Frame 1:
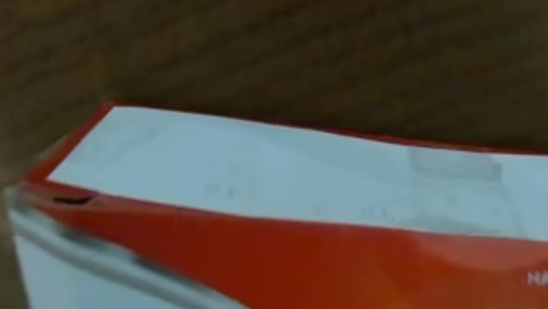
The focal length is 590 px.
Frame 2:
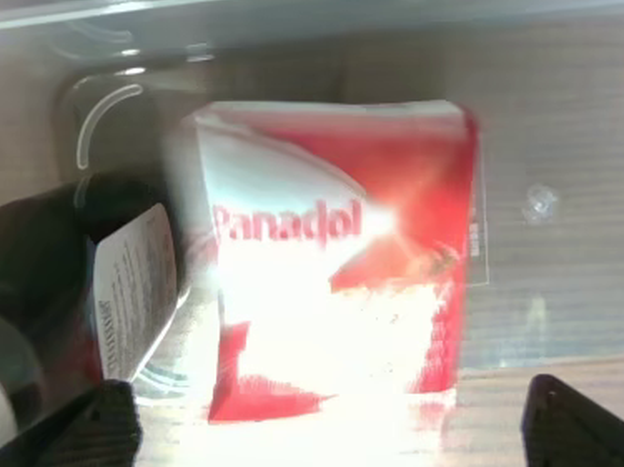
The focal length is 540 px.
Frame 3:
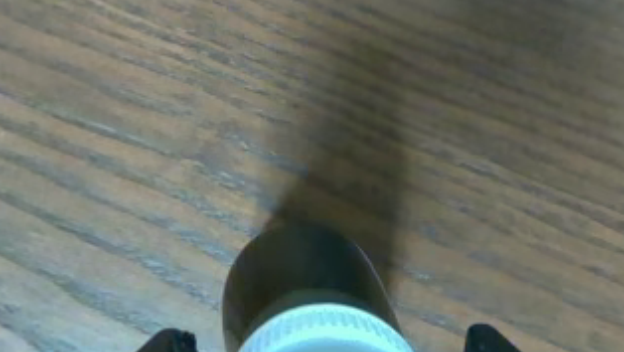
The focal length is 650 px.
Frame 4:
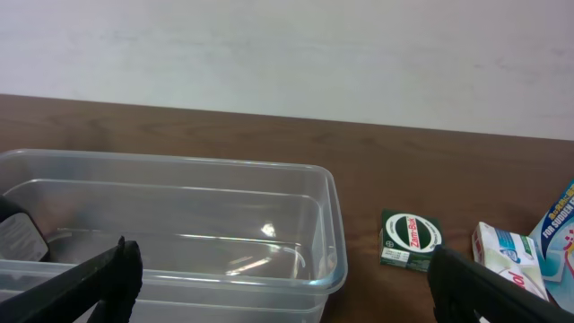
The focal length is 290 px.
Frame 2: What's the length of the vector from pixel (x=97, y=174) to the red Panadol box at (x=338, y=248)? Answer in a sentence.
distance from pixel (x=97, y=174) to the red Panadol box at (x=338, y=248) is roughly 8.5 centimeters
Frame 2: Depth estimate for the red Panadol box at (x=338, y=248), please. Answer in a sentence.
The distance between the camera and the red Panadol box at (x=338, y=248) comes out to 12.6 centimeters.
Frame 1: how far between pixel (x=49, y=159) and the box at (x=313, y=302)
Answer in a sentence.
Pixel (x=49, y=159) and the box at (x=313, y=302) are 3.4 centimeters apart.
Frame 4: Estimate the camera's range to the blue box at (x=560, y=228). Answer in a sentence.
The camera sees the blue box at (x=560, y=228) at a depth of 27.5 centimeters.
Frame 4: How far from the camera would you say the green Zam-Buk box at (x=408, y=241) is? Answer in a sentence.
The depth at the green Zam-Buk box at (x=408, y=241) is 29.3 centimeters.
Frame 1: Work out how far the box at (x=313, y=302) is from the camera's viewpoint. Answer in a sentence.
The distance between the lens and the box at (x=313, y=302) is 6.2 centimeters.
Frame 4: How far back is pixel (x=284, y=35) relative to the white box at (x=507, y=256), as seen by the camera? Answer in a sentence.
The additional distance from the camera to pixel (x=284, y=35), beyond the white box at (x=507, y=256), is 25.0 centimeters.
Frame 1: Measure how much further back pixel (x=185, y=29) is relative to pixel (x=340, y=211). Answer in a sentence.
The offset in depth of pixel (x=185, y=29) relative to pixel (x=340, y=211) is 2.1 centimeters.
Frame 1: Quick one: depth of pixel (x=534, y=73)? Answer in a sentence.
From where the picture was taken, pixel (x=534, y=73) is about 8.3 centimeters away.
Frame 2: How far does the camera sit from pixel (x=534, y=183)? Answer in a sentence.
The camera sees pixel (x=534, y=183) at a depth of 17.0 centimeters.
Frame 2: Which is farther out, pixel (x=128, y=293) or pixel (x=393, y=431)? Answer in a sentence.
Comparing pixel (x=128, y=293) with pixel (x=393, y=431), the object at greater depth is pixel (x=393, y=431).
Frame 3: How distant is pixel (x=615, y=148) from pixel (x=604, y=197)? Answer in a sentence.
The segment joining pixel (x=604, y=197) and pixel (x=615, y=148) has a length of 1.6 centimeters.
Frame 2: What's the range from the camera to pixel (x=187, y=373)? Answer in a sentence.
Measured from the camera, pixel (x=187, y=373) is 18.2 centimeters away.
